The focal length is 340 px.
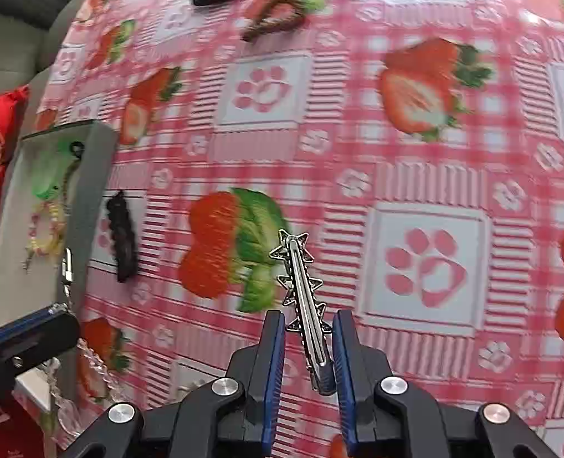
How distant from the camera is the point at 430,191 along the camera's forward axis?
0.616 feet

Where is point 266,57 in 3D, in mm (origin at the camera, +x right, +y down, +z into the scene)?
(-14, -142, 257)

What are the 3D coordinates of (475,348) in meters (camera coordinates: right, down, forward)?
(0.108, 0.067, 0.161)

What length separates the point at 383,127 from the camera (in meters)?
0.208

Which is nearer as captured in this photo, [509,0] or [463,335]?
[463,335]

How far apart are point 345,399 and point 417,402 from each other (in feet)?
0.060

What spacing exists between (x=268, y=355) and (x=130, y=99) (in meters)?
0.321

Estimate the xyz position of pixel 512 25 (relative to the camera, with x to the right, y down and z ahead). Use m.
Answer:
(0.174, -0.160, 0.183)

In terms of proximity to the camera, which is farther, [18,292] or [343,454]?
[18,292]

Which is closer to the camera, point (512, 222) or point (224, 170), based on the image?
point (512, 222)

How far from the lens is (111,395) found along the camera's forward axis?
0.254 m

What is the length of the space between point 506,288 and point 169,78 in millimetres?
326

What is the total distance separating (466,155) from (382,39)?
0.112 metres

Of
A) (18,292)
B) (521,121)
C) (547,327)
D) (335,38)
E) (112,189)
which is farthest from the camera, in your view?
(18,292)

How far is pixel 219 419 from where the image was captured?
2.80 inches

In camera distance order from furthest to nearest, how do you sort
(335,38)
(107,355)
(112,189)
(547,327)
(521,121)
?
(112,189) → (107,355) → (335,38) → (521,121) → (547,327)

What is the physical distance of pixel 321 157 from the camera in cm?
22.0

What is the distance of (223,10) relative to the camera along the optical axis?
29.5 cm

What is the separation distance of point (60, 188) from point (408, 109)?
0.355m

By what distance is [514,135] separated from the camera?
0.173 meters

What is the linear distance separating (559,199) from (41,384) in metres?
0.503

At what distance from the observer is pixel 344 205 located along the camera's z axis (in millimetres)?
208

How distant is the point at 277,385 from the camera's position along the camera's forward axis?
8.6cm
